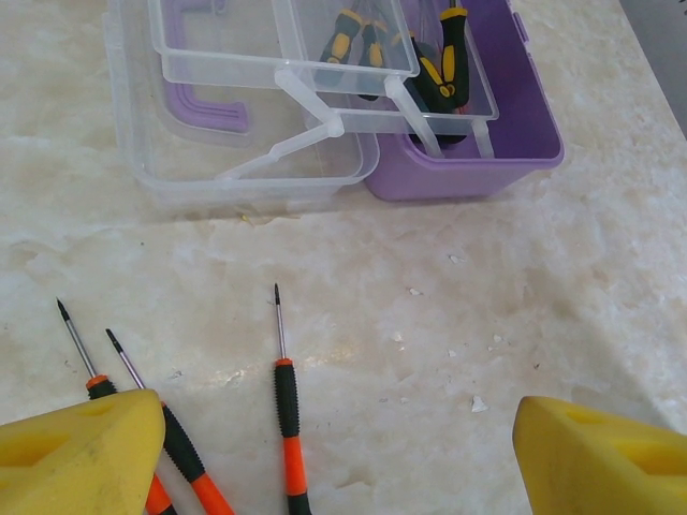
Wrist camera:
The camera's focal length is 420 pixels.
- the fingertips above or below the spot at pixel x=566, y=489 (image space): above
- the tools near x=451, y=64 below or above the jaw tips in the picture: above
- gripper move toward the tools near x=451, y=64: right: 2.9 in, up: 2.6 in and forward: 9.5 in
